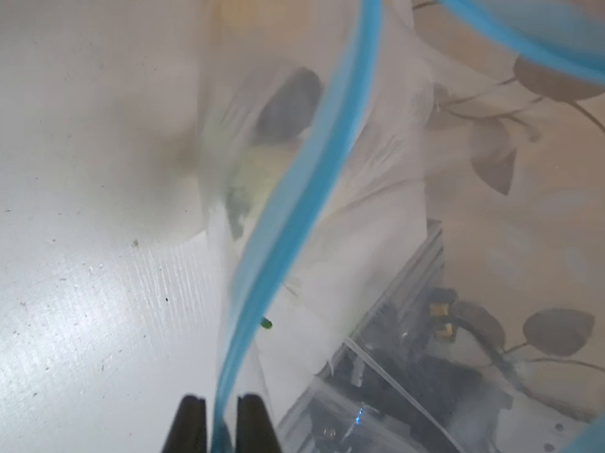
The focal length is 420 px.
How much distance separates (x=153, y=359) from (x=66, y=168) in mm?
137

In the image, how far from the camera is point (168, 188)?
0.896ft

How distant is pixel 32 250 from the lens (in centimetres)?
20.3

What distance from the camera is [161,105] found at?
0.260 metres

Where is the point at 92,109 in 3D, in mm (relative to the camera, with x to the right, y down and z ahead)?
(-121, -63, 220)

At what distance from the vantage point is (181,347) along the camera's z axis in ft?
0.989

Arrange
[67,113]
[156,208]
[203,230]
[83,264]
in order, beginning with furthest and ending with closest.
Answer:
[203,230] > [156,208] > [83,264] > [67,113]

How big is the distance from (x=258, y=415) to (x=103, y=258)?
7.41 inches

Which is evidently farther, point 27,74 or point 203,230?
point 203,230

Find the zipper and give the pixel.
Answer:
(308, 143)

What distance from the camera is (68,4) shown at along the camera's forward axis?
200 millimetres

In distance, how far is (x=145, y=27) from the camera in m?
0.242

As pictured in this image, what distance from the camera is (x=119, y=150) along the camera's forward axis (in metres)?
0.237

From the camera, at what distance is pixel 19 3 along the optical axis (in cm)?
18.0

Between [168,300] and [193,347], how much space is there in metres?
0.046

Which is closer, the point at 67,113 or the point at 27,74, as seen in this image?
the point at 27,74

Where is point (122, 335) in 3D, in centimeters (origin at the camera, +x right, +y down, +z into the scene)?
(-11.5, 6.5, 25.8)

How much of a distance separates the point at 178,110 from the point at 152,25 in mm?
54
